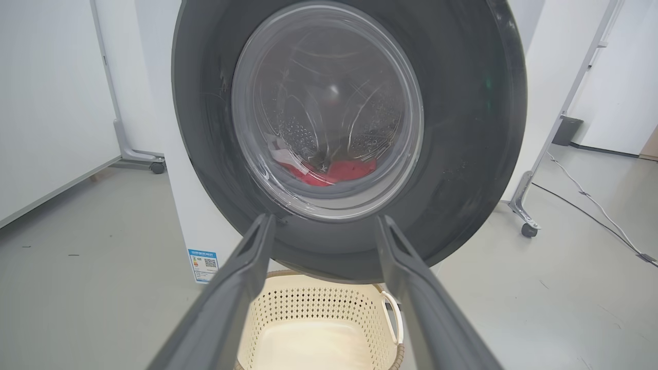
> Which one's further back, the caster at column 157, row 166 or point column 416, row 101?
The caster at column 157, row 166
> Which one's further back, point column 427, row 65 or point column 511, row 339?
Point column 511, row 339
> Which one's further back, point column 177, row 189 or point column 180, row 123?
Point column 177, row 189
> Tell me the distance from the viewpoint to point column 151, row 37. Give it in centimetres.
37.7 cm
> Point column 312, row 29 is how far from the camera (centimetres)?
38.6 cm
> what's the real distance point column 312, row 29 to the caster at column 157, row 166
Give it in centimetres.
113.5 cm
